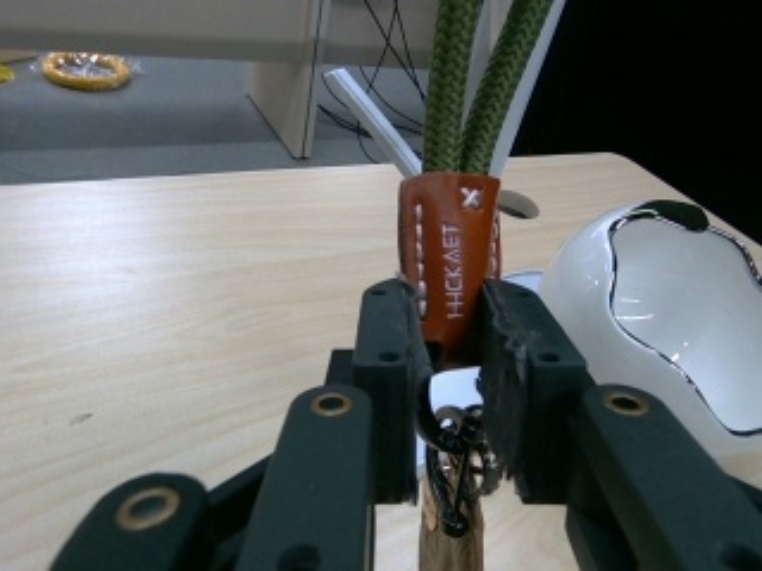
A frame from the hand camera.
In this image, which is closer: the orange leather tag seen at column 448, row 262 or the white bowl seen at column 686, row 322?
The orange leather tag
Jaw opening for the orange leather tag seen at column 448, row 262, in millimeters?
21 mm
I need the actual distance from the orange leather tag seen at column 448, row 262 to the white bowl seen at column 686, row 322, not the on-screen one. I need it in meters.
0.265 m
